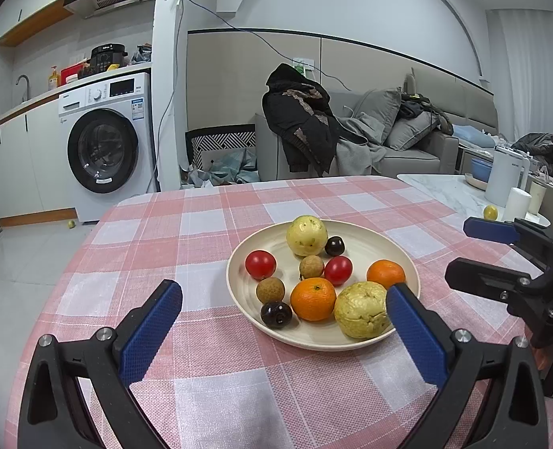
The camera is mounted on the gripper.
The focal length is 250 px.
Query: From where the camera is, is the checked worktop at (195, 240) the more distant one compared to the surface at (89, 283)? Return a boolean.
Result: True
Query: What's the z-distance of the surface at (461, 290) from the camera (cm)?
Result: 10.5 cm
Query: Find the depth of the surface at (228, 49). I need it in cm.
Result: 144.4 cm
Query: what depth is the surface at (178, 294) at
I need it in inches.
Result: 4.3 in
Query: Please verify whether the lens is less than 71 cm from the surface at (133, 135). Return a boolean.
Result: False
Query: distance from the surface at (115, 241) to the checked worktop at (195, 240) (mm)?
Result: 133 mm
